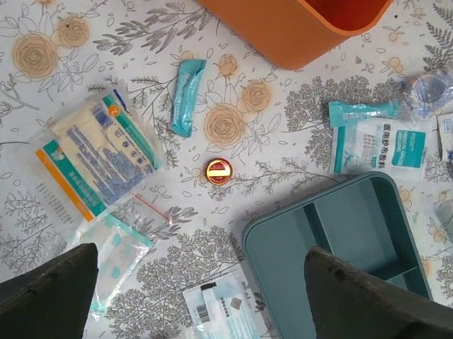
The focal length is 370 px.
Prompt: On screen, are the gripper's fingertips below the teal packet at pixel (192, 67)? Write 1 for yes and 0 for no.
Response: 1

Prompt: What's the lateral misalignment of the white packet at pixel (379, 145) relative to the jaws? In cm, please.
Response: right: 17.6cm

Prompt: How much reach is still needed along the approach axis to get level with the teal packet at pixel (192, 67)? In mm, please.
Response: 231mm

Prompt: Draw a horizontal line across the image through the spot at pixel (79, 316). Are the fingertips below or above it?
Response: above

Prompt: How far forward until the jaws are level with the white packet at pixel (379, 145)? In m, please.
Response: 0.197m

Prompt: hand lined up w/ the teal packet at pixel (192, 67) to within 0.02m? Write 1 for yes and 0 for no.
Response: 0

